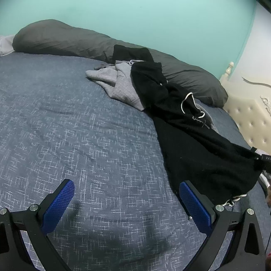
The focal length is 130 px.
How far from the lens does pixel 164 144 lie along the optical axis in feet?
0.98

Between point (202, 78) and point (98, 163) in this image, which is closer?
point (98, 163)

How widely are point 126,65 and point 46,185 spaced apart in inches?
19.81

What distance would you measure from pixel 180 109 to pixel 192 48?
37.82 inches

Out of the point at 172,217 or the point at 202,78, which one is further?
the point at 202,78

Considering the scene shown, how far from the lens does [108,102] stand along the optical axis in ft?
1.18

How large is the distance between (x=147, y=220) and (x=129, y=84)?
37.6 cm

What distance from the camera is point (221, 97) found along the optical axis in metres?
0.93

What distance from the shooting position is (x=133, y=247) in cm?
12.8

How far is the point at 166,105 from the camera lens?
0.39 metres

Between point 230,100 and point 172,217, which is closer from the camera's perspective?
point 172,217

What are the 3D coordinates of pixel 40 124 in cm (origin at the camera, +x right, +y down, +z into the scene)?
(-18.4, -2.5, 20.1)

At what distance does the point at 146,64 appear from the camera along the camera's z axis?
1.530 feet

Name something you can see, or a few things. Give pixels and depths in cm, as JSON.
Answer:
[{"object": "grey garment", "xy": [118, 85], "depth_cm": 38.4}, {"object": "blue-grey bedspread", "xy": [46, 129], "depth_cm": 20.0}, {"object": "black hoodie", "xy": [193, 141], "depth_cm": 32.6}, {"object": "long dark grey pillow", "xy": [67, 42], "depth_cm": 53.0}]

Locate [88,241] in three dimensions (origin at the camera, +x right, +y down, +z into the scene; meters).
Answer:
(-0.057, 0.135, 0.114)

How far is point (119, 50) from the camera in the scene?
0.64 meters

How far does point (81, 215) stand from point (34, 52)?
91.3 cm

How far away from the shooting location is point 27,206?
10.1 cm
